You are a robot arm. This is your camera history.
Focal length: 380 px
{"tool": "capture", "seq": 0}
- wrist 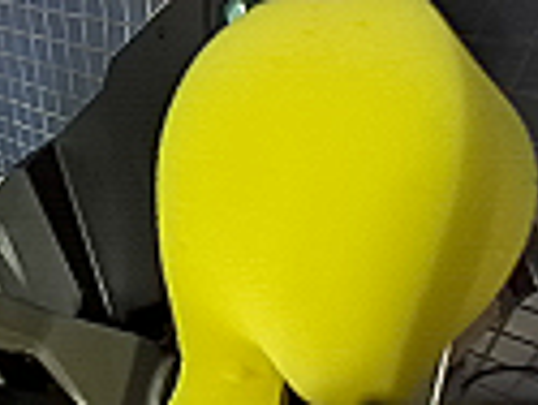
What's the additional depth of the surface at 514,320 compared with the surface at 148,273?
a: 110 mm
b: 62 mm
a
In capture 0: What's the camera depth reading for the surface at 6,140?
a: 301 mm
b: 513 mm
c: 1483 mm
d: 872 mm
d
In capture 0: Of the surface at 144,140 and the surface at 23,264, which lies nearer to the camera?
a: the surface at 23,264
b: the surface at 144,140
b
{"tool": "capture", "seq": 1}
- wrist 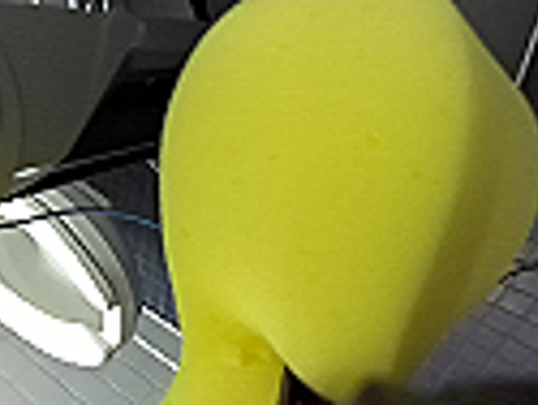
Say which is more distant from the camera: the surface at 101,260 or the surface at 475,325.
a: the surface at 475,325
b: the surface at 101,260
a
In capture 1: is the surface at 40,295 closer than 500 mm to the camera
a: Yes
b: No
b
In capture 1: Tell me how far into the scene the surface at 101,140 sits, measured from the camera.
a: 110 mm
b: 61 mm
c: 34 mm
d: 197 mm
d
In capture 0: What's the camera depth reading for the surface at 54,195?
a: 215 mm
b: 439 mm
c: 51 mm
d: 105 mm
b
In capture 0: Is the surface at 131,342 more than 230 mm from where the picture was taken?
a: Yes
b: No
a
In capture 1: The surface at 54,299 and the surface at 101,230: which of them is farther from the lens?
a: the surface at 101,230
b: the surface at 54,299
b
